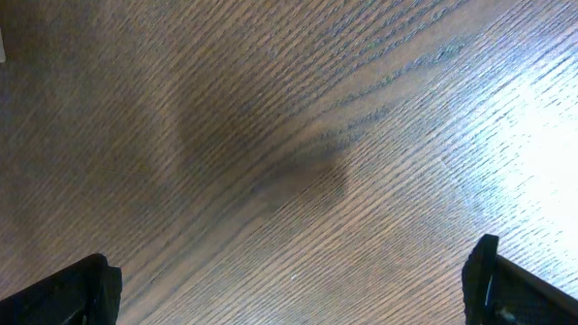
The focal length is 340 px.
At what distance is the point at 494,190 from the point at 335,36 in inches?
3.58

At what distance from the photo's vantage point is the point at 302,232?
5.99 inches

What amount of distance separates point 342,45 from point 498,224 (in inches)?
3.95

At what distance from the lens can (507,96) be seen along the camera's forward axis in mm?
130

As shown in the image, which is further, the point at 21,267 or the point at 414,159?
the point at 21,267

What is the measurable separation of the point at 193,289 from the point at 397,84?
0.13 m

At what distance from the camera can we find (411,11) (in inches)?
4.85

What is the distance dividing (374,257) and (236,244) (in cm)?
6.3

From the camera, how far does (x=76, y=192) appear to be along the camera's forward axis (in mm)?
152

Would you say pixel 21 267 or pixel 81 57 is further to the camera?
pixel 21 267

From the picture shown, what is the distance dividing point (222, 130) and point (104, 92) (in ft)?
0.17

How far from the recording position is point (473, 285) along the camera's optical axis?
89 millimetres

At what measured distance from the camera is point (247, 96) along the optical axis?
0.445 feet

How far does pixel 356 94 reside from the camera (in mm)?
133

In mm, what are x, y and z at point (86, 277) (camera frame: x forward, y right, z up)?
(80, -50, -28)

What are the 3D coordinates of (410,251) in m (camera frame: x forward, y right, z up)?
(0.152, 0.054, -0.039)

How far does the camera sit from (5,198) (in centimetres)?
15.5

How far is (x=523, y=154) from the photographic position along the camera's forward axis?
0.14m

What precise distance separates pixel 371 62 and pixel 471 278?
0.08 m

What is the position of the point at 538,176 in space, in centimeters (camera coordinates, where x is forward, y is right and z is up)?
(13.9, 10.1, -0.6)
